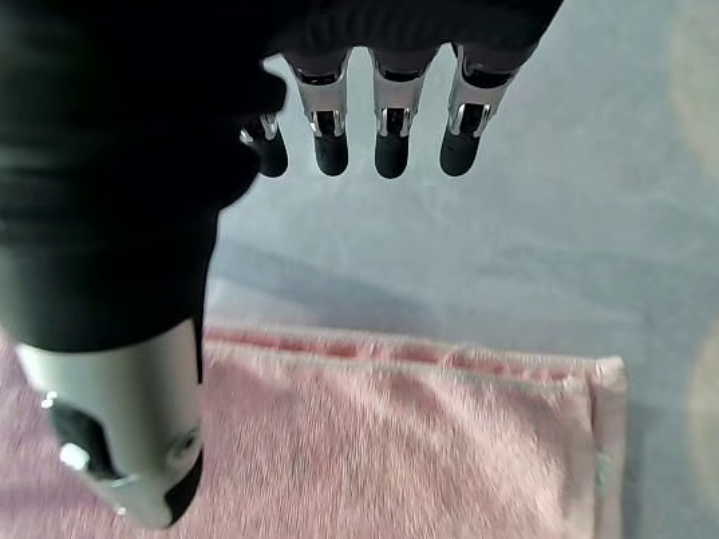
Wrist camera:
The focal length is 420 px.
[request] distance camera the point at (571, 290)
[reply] Depth: 290 mm.
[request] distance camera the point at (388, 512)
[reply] Depth: 242 mm.
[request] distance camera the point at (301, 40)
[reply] Depth: 76 mm.
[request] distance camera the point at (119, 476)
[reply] Depth: 87 mm.
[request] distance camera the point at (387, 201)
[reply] Depth: 287 mm.
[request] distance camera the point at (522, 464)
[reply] Depth: 259 mm.
